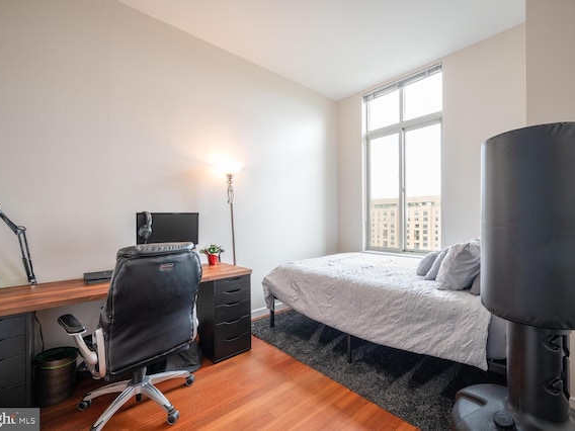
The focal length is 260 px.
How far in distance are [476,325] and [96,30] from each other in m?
3.67

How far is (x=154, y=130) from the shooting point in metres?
2.62

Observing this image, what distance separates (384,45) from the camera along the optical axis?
2971mm

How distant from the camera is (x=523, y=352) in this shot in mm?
1036

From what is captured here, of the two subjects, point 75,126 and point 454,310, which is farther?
point 75,126

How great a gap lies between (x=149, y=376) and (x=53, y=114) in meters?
2.11

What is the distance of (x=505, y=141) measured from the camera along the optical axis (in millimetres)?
1017

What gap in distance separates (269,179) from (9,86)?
7.94 feet

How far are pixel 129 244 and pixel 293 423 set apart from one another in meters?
1.96

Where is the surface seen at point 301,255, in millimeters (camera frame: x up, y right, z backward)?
(-595, 211, -3920)

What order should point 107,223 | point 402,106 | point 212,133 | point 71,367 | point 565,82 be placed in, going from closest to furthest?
point 565,82 < point 71,367 < point 107,223 < point 212,133 < point 402,106

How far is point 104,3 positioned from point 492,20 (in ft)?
12.0

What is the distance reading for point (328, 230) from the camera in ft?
14.2

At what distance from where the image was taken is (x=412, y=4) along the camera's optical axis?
2392mm

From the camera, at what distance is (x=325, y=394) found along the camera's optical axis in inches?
73.1

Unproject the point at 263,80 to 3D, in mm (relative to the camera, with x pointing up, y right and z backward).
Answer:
(1776, -306, -3474)

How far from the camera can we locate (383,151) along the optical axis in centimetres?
404

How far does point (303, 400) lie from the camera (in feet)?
5.90

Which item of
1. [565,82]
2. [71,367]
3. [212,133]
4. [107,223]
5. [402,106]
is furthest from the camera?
[402,106]

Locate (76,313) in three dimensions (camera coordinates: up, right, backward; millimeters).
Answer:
(-790, -1703, -2176)

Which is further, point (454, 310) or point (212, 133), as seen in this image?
point (212, 133)

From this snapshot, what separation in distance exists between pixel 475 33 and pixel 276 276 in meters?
3.40

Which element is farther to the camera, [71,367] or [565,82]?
[71,367]
